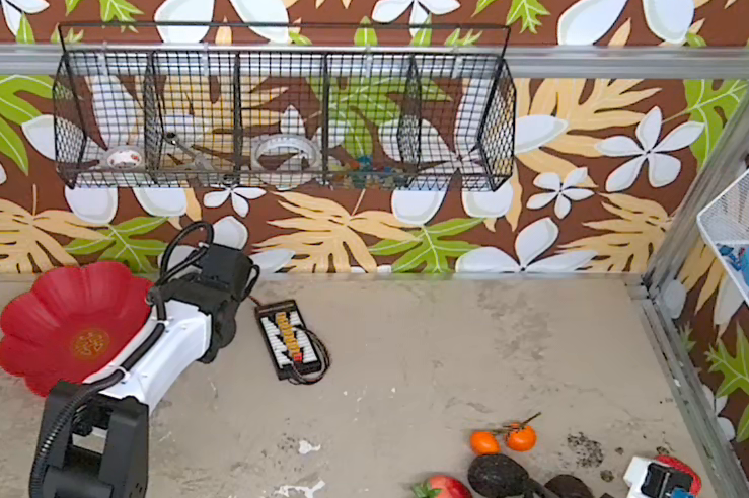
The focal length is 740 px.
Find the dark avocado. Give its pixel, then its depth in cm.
(496, 476), 94.3 cm
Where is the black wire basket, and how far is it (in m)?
(351, 108), 0.993 m
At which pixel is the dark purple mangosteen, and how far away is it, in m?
(570, 488), 0.932 m
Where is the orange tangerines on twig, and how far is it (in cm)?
(520, 436), 101.2 cm
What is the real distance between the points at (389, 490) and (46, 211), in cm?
67.3
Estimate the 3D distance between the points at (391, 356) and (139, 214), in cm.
45.2
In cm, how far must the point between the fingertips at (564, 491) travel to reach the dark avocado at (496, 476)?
14.9
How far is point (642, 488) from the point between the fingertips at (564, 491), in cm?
11.6
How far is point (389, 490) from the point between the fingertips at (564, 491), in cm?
24.6
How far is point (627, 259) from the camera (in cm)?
124.6
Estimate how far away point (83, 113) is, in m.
0.982
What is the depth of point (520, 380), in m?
1.103
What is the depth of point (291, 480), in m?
0.996
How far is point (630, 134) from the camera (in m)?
1.056
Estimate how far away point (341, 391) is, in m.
1.087
